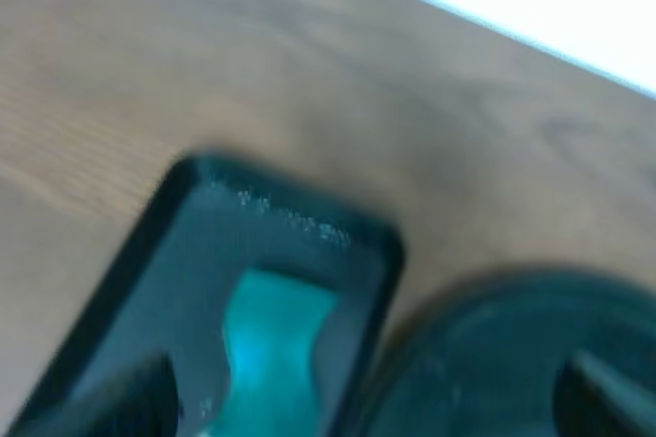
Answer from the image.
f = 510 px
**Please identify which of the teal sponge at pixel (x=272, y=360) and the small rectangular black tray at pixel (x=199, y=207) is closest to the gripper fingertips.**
the teal sponge

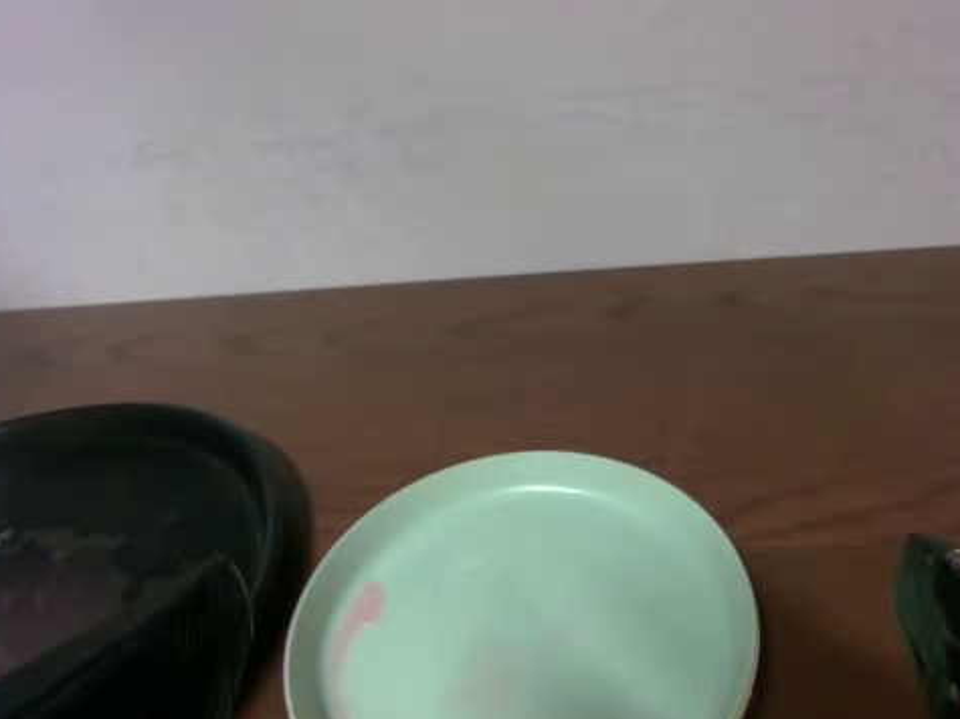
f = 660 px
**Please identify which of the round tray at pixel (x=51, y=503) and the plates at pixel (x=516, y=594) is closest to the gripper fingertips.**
the plates

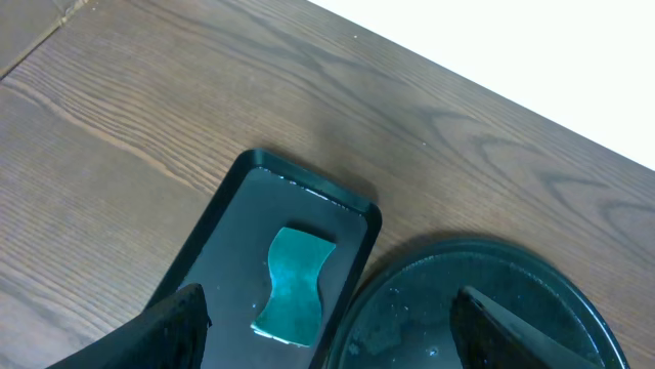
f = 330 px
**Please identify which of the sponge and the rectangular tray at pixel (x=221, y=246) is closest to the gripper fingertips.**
the sponge

